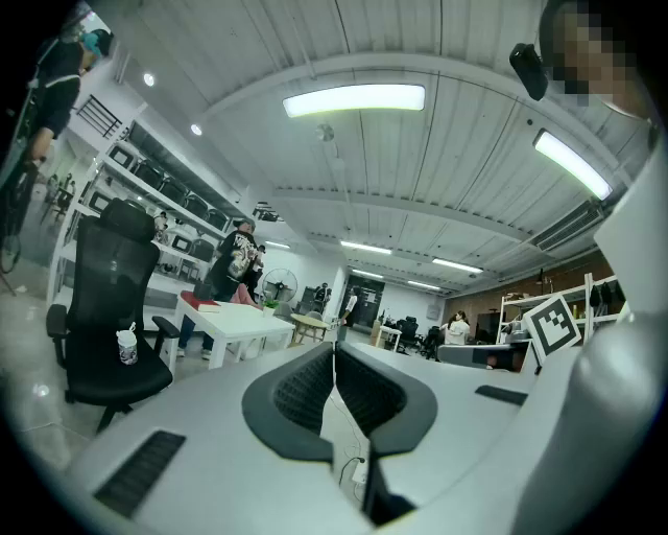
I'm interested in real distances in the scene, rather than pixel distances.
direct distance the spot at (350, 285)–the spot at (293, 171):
440 centimeters.
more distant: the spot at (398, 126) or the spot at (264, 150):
The spot at (264, 150).
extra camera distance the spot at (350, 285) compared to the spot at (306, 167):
359 centimeters.
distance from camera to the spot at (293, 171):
250 centimeters.
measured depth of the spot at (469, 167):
140 centimeters.
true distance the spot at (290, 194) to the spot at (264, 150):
99 centimeters.
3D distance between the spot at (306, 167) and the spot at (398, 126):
154 centimeters.
